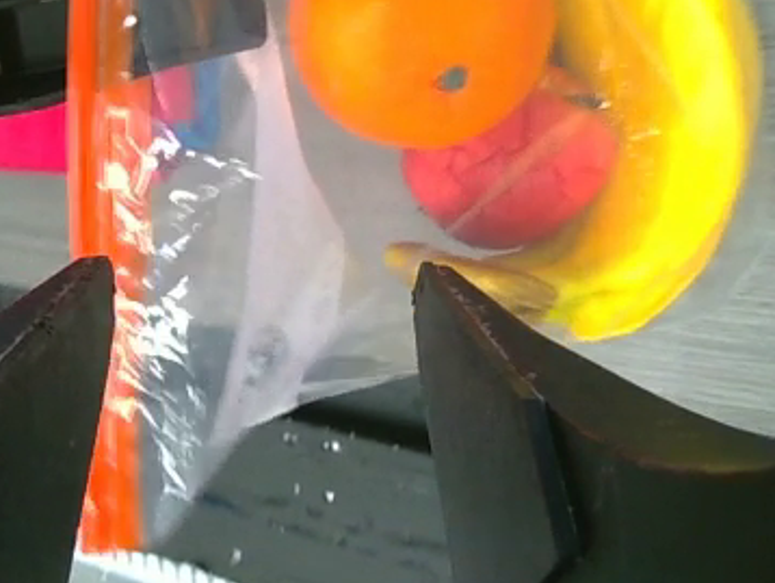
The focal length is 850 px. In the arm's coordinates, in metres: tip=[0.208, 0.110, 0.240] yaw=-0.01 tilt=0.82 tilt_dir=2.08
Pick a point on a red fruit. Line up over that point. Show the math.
Red fruit: at (568, 150)
Going straight down, the gripper lands at: (529, 126)
Error right in the picture ≈ 0.027 m
Error up in the picture ≈ 0.001 m
Picture right, in the arm's axes = (cos(yaw), sin(yaw)) = (cos(-0.01), sin(-0.01)) = (1.000, -0.010)
Picture up, in the arm's axes = (-sin(yaw), cos(yaw)) = (0.010, 1.000)
Move = error right * picture right + error up * picture up = 0.027 * (1.000, -0.010) + 0.001 * (0.010, 1.000) = (0.027, 0.001) m
Goal = tip + move = (0.208, 0.110) + (0.027, 0.001) = (0.235, 0.111) m
Length of the move = sqrt(0.027^2 + 0.001^2) = 0.027 m
Lined up already (within 0.02 m)? 0.027 >= 0.02, so no
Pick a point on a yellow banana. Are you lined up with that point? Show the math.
Yellow banana: at (654, 31)
Going straight down, the gripper lands at: (529, 126)
Error right in the picture ≈ 0.050 m
Error up in the picture ≈ 0.039 m
Picture right, in the arm's axes = (cos(yaw), sin(yaw)) = (cos(-0.01), sin(-0.01)) = (1.000, -0.010)
Picture up, in the arm's axes = (-sin(yaw), cos(yaw)) = (0.010, 1.000)
Move = error right * picture right + error up * picture up = 0.050 * (1.000, -0.010) + 0.039 * (0.010, 1.000) = (0.050, 0.038) m
Goal = tip + move = (0.208, 0.110) + (0.050, 0.038) = (0.258, 0.148) m
Length of the move = sqrt(0.050^2 + 0.038^2) = 0.063 m
Lined up (within 0.02 m)? 0.063 >= 0.02, so no
